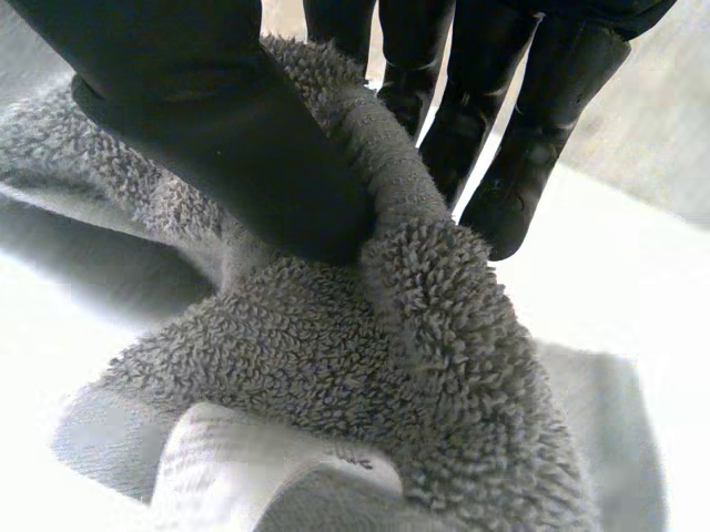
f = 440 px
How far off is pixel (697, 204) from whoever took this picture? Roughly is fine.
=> ~0.60 m
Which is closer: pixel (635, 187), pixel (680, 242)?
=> pixel (680, 242)
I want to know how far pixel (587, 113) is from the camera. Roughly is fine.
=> ~0.63 m
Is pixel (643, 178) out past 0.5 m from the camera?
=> yes
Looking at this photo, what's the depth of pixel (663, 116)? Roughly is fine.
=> ~0.59 m
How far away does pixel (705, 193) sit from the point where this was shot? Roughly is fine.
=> ~0.59 m
